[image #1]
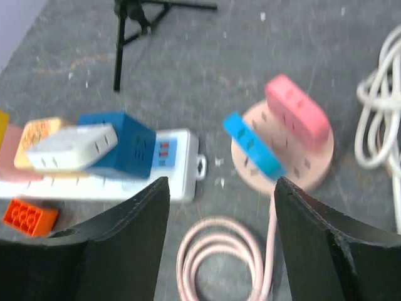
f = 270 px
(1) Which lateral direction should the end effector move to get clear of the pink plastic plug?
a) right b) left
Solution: b
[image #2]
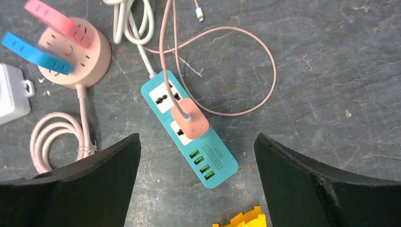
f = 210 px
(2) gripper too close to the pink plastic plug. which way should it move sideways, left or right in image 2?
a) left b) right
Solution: b
